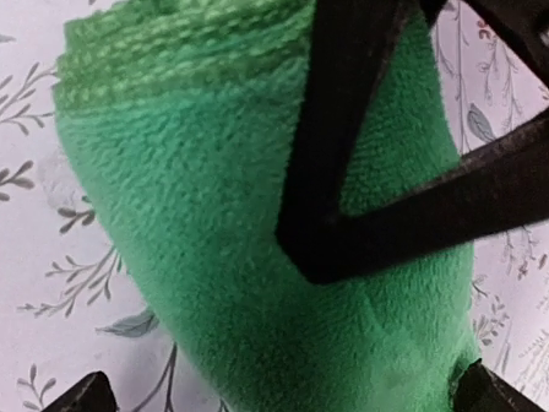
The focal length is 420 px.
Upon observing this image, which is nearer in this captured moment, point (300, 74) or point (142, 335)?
point (300, 74)

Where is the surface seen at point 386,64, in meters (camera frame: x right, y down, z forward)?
(0.018, -0.023, 0.063)

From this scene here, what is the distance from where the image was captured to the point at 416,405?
89 mm

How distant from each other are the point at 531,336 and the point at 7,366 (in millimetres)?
310

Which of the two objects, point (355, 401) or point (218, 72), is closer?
point (218, 72)

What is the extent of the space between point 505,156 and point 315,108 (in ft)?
0.096

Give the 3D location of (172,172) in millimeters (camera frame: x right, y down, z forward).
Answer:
(-16, -5, 64)

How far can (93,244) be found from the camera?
0.123 m

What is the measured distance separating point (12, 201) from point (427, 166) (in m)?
0.114

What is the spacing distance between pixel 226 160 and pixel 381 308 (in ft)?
0.138

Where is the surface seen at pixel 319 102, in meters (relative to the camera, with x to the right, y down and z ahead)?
(0.007, -0.016, 0.062)

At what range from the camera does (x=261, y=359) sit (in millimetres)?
77

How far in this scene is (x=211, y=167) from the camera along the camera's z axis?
65mm

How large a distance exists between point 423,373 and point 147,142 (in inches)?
3.02

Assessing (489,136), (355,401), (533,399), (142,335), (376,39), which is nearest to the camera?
(376,39)

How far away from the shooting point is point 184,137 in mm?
62

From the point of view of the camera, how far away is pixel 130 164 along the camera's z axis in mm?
63

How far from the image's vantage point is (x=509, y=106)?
0.646 ft

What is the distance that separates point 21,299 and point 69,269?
0.78 inches

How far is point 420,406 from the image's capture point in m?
0.090

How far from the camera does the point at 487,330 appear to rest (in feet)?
0.727

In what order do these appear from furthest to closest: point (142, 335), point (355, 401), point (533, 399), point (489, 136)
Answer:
point (533, 399), point (489, 136), point (142, 335), point (355, 401)

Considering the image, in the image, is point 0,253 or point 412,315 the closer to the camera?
point 412,315
